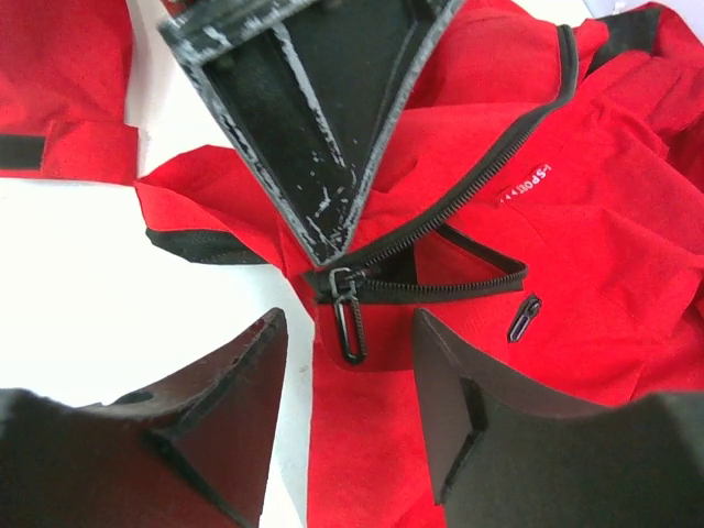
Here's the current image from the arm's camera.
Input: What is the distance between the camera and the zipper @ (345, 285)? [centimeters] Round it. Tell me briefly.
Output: 16 centimetres.
